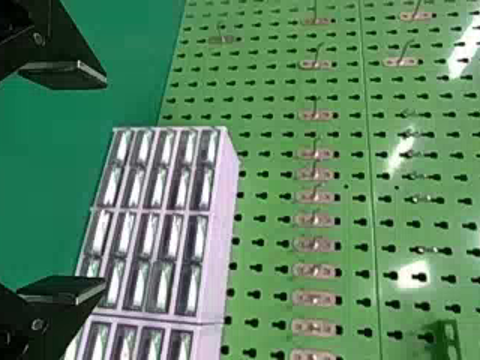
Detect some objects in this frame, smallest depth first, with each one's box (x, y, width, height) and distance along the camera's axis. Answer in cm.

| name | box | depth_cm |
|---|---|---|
| metal pegboard hook | [292, 234, 46, 26] | 63.2 |
| metal pegboard hook | [297, 159, 37, 23] | 68.8 |
| metal pegboard hook | [300, 96, 34, 26] | 74.4 |
| metal pegboard hook | [384, 39, 34, 29] | 76.9 |
| metal pegboard hook | [300, 42, 33, 28] | 79.9 |
| metal pegboard hook | [399, 0, 36, 21] | 81.6 |
| metal pegboard hook | [303, 0, 29, 26] | 85.9 |
| metal pegboard hook | [208, 21, 28, 24] | 87.9 |

